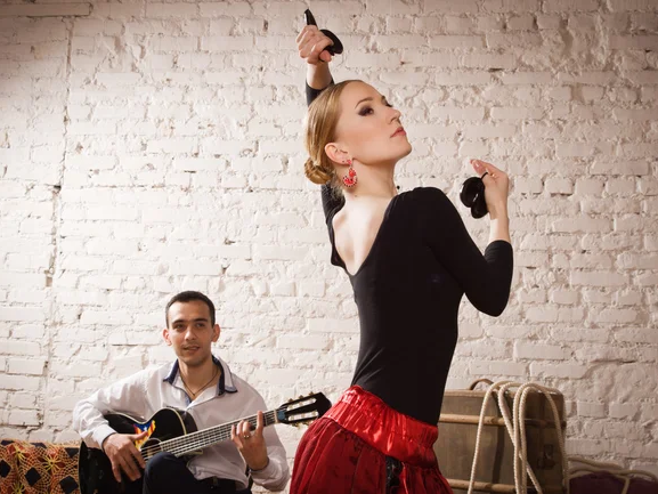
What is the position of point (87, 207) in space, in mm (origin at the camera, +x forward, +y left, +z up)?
(3899, 1287, 212)

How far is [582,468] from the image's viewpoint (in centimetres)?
321

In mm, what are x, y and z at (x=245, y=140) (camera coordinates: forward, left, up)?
(3796, 431, 550)

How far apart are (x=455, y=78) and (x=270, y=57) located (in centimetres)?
97

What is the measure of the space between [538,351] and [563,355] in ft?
0.37

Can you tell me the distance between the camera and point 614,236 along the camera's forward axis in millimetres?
3442

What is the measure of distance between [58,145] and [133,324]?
1.08 meters

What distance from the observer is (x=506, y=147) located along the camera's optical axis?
11.7 feet

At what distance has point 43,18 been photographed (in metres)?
4.10

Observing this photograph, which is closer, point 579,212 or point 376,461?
point 376,461

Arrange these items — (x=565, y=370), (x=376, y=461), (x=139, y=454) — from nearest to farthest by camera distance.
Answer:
(x=376, y=461)
(x=139, y=454)
(x=565, y=370)

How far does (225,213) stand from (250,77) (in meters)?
0.74

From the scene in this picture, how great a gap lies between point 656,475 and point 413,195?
103 inches

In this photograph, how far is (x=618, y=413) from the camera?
3315 millimetres

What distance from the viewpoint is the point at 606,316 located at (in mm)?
3401

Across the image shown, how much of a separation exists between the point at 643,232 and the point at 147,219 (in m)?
2.46

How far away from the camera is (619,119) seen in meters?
3.53

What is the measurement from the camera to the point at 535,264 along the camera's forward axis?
11.4 ft

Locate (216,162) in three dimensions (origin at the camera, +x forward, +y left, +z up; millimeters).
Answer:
(3810, 587, 439)

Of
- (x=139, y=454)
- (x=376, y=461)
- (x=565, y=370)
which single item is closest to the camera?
(x=376, y=461)

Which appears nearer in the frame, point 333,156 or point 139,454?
point 333,156

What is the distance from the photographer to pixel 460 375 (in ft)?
11.3

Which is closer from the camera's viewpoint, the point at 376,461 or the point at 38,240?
the point at 376,461
